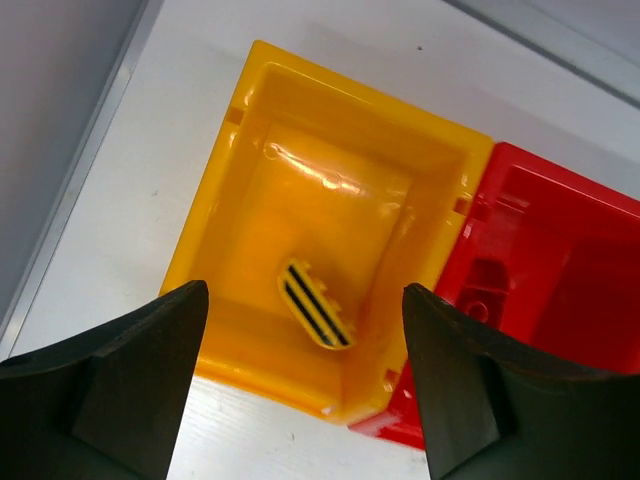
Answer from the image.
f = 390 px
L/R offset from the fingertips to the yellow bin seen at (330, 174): 0.6 inches to the right
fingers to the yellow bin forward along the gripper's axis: 4.4 inches
